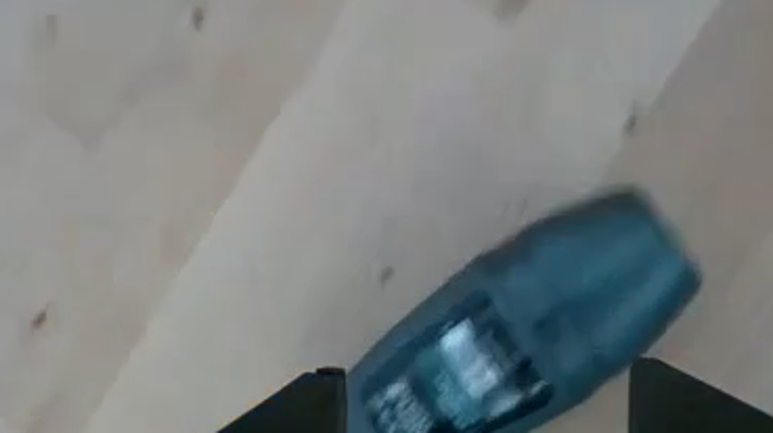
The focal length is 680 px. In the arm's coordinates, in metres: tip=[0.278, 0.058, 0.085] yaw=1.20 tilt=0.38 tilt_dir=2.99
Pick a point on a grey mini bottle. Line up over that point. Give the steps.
Grey mini bottle: at (524, 362)
Spot straight below the gripper: (483, 347)
Gap right in the picture ≈ 0.010 m
Gap up in the picture ≈ -0.003 m
Picture right, in the arm's axes = (cos(yaw), sin(yaw)) = (cos(1.20), sin(1.20)) = (0.362, 0.932)
Picture up, in the arm's axes = (-sin(yaw), cos(yaw)) = (-0.932, 0.362)
Move = gap right × picture right + gap up × picture up = 0.010 × (0.362, 0.932) + (-0.003) × (-0.932, 0.362) = (0.006, 0.008) m
Goal = tip + move = (0.278, 0.058) + (0.006, 0.008) = (0.284, 0.066) m
Length of the move = √(0.006² + 0.008²) = 0.010 m
Already lined up (within 0.02 m)? 0.010 < 0.02, so yes
